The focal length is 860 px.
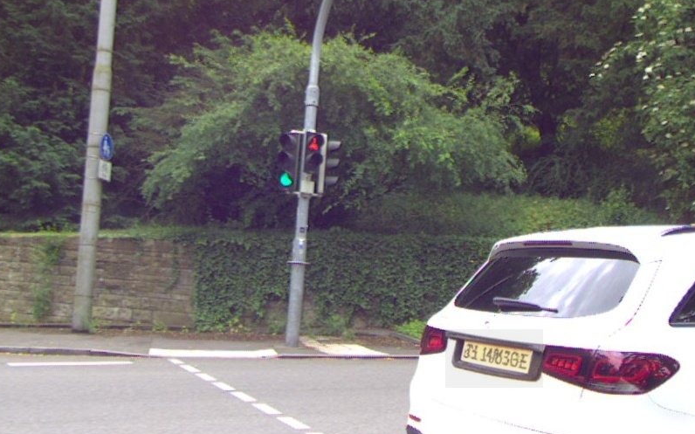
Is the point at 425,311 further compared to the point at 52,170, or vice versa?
the point at 52,170

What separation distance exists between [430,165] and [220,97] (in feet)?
12.3

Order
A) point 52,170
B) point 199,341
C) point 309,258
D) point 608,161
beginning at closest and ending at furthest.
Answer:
point 199,341 < point 309,258 < point 52,170 < point 608,161

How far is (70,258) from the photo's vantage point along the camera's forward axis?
14044 millimetres

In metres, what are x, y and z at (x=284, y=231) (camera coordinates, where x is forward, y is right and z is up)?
(15.27, -1.15, -0.26)

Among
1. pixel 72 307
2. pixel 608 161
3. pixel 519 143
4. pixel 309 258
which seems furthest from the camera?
pixel 519 143

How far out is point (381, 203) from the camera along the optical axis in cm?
2090

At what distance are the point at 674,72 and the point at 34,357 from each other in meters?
12.1

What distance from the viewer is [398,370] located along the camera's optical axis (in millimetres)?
3752

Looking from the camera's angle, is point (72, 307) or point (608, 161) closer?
point (72, 307)

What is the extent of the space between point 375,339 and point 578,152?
18618mm

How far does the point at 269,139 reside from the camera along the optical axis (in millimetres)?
14735

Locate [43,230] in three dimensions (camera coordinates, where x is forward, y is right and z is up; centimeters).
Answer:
(1448, -528, -23)

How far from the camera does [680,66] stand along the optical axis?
57.4ft

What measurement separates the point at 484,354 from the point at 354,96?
38.0ft

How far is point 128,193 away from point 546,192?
9.56 m

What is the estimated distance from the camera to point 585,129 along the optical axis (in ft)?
75.5

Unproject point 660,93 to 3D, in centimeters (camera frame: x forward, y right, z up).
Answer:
(1697, 587, 222)

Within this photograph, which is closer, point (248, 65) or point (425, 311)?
point (425, 311)

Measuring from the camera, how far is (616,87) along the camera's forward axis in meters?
18.6

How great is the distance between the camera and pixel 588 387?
3.45 metres

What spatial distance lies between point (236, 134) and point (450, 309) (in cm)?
1106

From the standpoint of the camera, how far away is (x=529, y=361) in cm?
346
